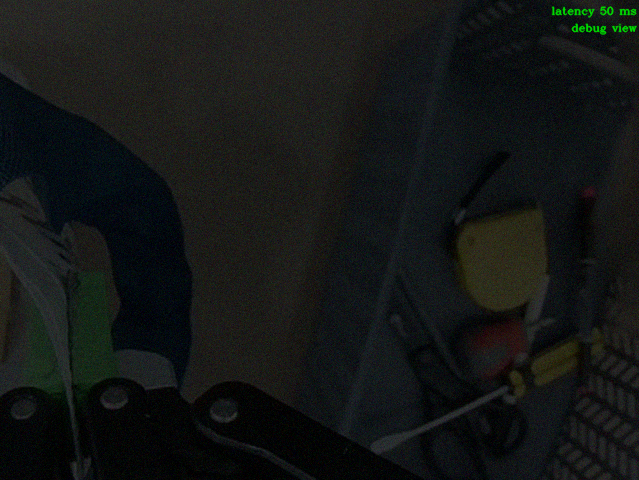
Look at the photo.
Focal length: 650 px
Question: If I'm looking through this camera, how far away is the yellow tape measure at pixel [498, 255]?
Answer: Around 35.6 cm

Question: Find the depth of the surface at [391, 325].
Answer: Around 35.4 cm

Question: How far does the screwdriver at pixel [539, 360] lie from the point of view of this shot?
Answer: Around 37.5 cm

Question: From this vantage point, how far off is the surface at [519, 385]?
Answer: Around 37.0 cm

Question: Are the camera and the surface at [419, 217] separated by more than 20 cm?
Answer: Yes

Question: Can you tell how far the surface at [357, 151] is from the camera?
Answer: Around 33.7 cm

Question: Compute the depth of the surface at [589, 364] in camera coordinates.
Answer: Around 38.7 cm

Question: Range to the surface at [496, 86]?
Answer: Around 36.1 cm

